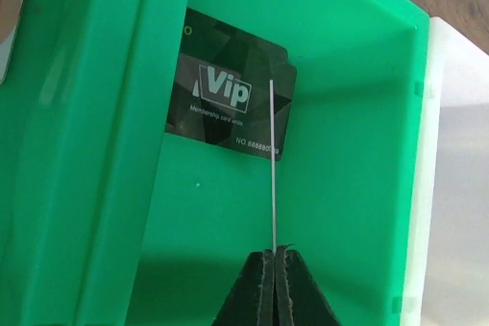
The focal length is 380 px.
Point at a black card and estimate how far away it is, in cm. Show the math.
Position in the image: (227, 65)
Opposite edges: (222, 147), (243, 31)
Size in pixels = √((243 − 222)² + (147 − 31)²) = 118 px
Physical size ≈ 5.9 cm
Depth = focal length × physical size / size in pixels = 380 × 5.9 / 118 = 19.0 cm
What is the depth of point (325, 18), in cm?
16.2
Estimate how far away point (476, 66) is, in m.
0.197
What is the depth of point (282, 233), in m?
0.197
